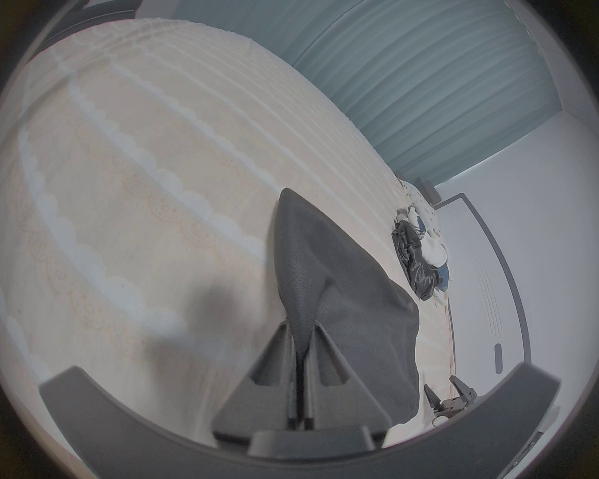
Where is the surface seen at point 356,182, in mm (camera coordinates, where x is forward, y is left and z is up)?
(348, -132, 132)

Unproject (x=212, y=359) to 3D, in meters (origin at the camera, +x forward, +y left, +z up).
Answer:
(0.074, 0.050, -0.070)

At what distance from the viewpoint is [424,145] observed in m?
1.088

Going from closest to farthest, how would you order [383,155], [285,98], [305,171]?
1. [305,171]
2. [285,98]
3. [383,155]

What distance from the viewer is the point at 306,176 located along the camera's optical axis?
215 mm

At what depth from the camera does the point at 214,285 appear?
93mm

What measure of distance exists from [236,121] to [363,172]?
0.385m

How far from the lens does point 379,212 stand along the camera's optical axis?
38.1 centimetres

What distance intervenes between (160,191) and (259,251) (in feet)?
0.284

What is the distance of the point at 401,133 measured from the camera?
1.092m

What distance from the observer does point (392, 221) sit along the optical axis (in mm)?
437

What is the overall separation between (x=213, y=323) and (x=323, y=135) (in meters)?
0.417

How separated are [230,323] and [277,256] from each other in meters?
0.056

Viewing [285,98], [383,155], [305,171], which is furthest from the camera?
[383,155]

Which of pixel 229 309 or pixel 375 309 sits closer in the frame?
pixel 229 309

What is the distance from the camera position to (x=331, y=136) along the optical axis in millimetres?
387

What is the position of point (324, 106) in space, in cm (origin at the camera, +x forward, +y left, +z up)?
(57.3, -11.2, 57.7)

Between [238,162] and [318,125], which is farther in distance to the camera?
[318,125]

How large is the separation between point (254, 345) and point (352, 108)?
5.166 feet

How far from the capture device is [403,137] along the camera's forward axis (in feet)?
3.642

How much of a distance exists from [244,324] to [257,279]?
0.033m

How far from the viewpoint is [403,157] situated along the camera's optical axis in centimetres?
125.6

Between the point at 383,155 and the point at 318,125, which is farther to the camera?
the point at 383,155
